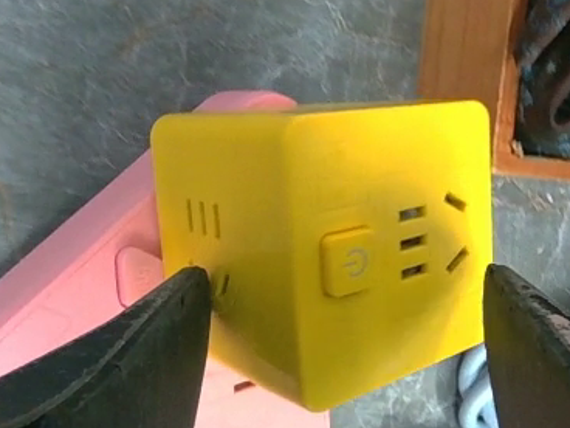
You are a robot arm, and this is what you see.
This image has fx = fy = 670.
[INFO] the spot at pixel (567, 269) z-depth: 27.7 centimeters
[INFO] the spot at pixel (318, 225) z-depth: 12.4 centimeters
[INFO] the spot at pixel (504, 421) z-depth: 12.4 centimeters
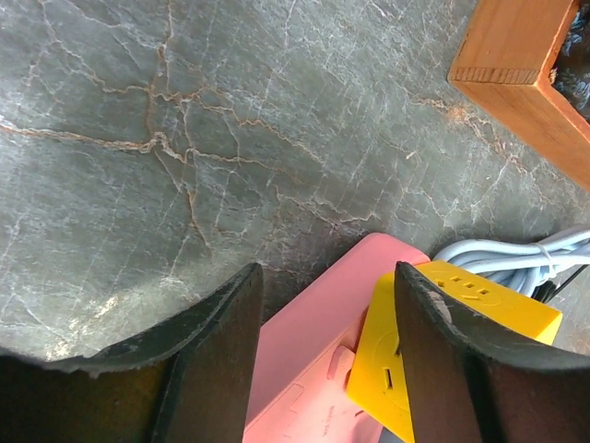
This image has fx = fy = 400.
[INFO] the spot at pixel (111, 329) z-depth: 15.4 centimeters
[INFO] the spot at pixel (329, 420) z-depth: 17.1 centimeters
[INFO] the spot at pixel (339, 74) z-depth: 16.5 centimeters
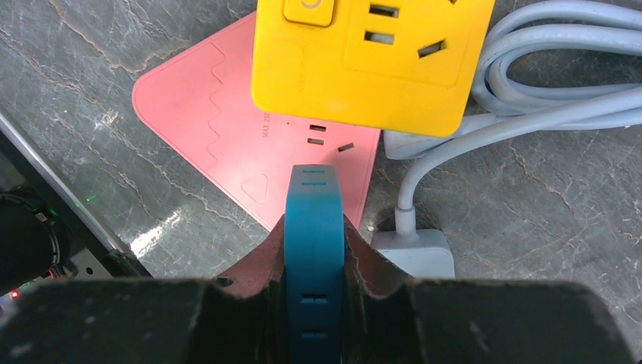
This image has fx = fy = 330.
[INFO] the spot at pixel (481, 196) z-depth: 17.5 centimeters
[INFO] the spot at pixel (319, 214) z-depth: 9.4 centimeters
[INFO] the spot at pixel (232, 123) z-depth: 15.1 centimeters
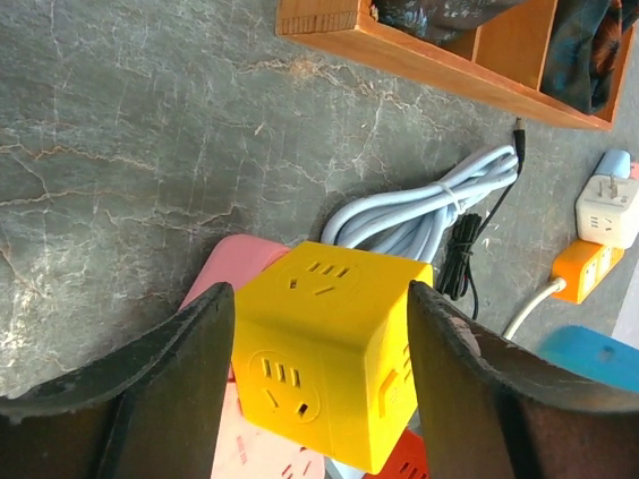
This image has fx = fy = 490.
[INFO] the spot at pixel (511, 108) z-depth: 34.9 centimeters
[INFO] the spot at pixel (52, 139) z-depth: 16.2 centimeters
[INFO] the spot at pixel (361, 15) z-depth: 18.1 centimeters
